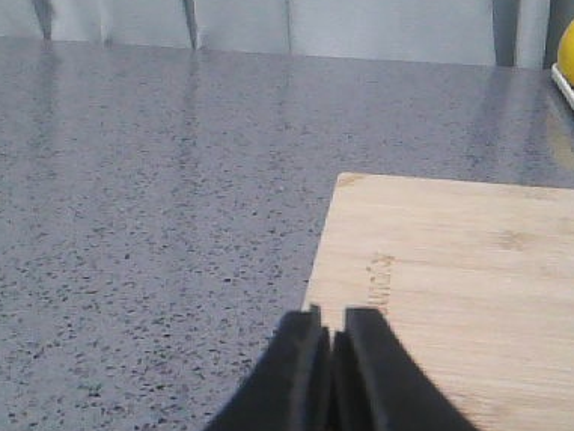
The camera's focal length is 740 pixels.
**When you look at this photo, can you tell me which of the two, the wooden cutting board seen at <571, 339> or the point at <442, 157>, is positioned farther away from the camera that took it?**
the point at <442, 157>

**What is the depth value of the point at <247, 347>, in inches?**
10.5 inches

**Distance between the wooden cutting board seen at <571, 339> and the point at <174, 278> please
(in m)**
0.156 meters

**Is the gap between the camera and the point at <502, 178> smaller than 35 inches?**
yes

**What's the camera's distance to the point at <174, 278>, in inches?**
12.1 inches

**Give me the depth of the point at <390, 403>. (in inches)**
3.5 inches

